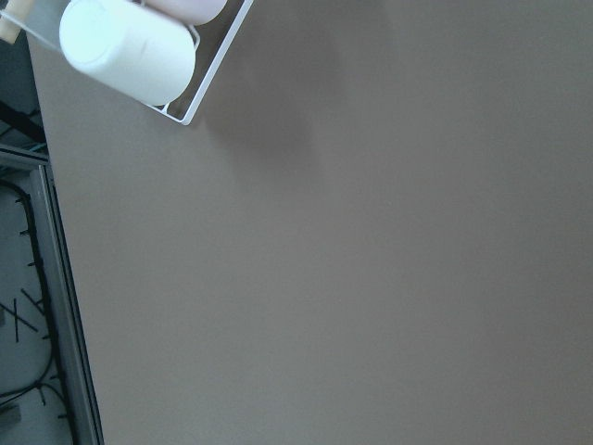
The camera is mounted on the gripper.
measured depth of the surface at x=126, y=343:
466 mm.
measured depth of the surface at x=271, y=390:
435 mm.
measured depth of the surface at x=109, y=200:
464 mm.
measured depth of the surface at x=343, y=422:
421 mm.
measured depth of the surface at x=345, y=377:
419 mm.
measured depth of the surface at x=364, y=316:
413 mm.
